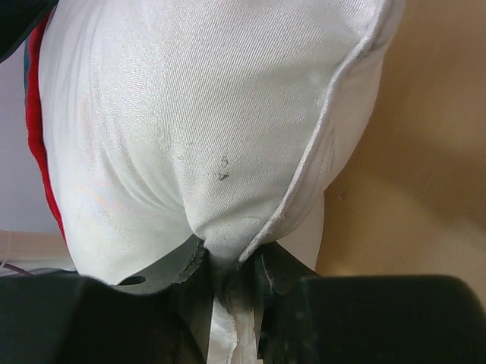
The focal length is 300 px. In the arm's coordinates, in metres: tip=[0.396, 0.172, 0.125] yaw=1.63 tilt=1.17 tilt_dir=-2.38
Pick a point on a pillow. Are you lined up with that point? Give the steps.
Pillow: pixel (201, 117)
Spot straight below the gripper: (352, 204)
Offset right in the image: about 0.028 m (measured parallel to the ground, though from here the point appears left of the landing spot)
Offset up in the image: about 0.046 m
Image right, in the arm's axes = (cos(yaw), sin(yaw)) = (cos(1.63), sin(1.63)) = (-0.059, 0.998)
Image up, in the arm's axes = (-sin(yaw), cos(yaw)) = (-0.998, -0.059)
Move = offset right * image right + offset up * image up = 0.028 * (-0.059, 0.998) + 0.046 * (-0.998, -0.059) = (-0.048, 0.025) m
Goal = tip + move = (0.396, 0.172) + (-0.048, 0.025) = (0.348, 0.197) m
Distance to move = sqrt((-0.048)^2 + 0.025^2) = 0.054 m
Lined up (within 0.02 m)? 0.054 >= 0.02, so no
